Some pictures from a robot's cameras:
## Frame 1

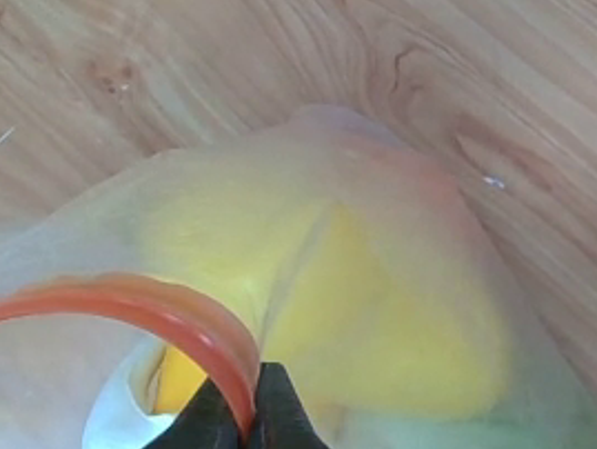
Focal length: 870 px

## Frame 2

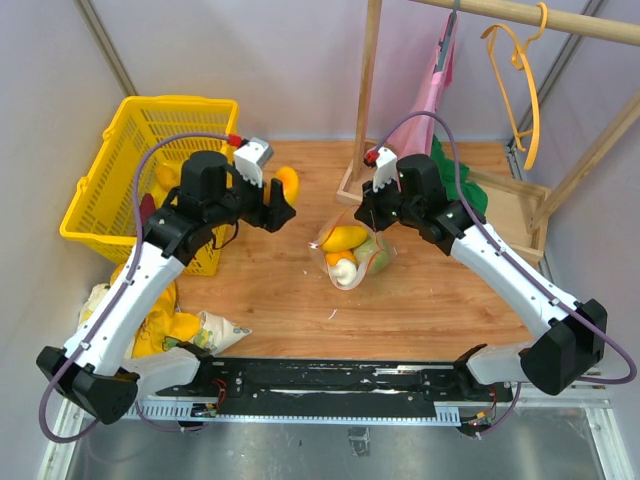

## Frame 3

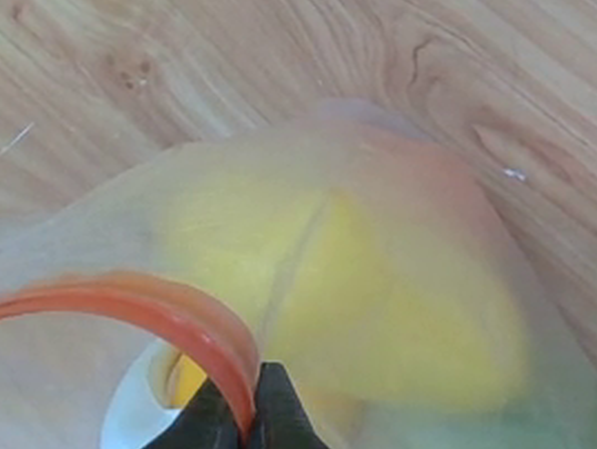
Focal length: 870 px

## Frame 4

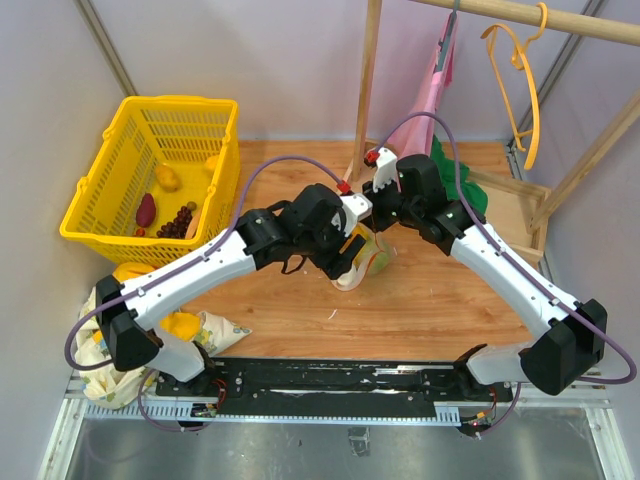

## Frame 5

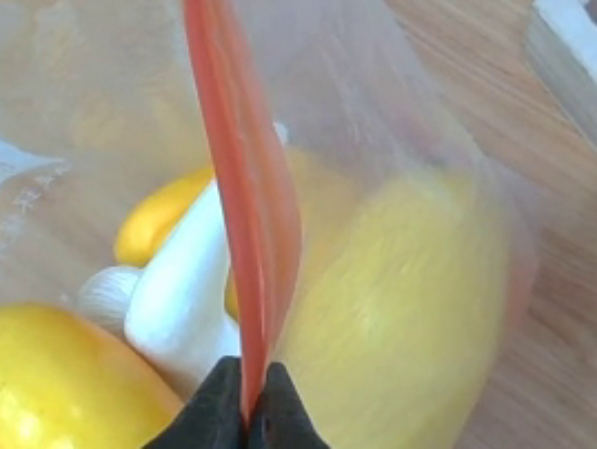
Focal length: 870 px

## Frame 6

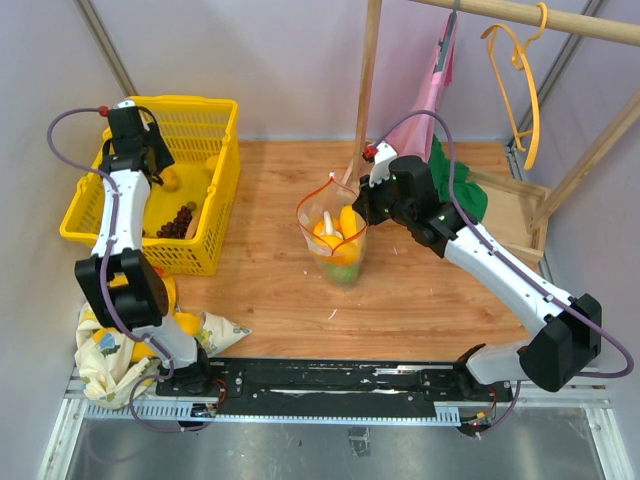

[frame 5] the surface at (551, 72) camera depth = 37 centimeters.
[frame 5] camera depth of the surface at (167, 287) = 25 centimeters.
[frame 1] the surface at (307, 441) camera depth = 10 centimeters.
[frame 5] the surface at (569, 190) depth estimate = 38 centimeters.
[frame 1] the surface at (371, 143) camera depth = 38 centimeters.
